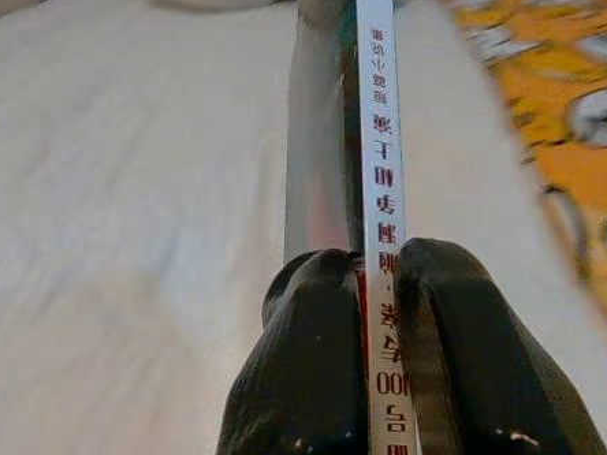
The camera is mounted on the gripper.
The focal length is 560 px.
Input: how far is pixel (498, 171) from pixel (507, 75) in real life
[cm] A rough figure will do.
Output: About 26 cm, straight-line.
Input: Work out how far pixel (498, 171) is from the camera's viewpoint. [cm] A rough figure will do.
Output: About 48 cm.
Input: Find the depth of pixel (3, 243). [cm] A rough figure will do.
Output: I'd say 41 cm.
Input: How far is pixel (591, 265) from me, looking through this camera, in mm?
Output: That's 357 mm.
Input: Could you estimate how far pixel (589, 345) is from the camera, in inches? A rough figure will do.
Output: I'd say 12 in.
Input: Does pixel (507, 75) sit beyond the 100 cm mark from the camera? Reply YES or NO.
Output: NO
